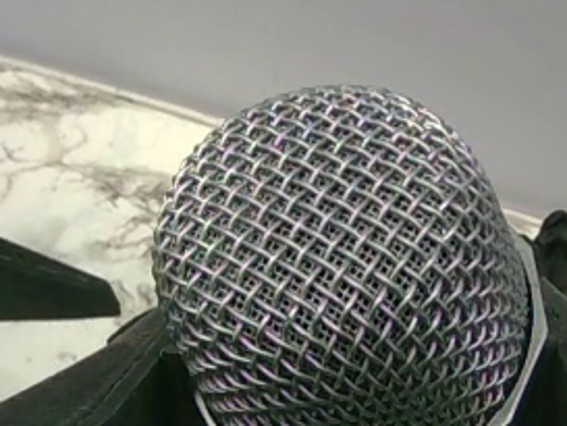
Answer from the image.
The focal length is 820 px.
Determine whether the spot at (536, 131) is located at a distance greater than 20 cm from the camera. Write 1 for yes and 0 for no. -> 1
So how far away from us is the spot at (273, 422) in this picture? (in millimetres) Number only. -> 98
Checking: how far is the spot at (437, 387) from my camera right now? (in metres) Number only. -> 0.09
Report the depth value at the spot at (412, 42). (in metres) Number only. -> 0.53
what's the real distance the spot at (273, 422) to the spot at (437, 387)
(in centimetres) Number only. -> 2
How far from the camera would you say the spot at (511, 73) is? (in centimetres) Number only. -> 50
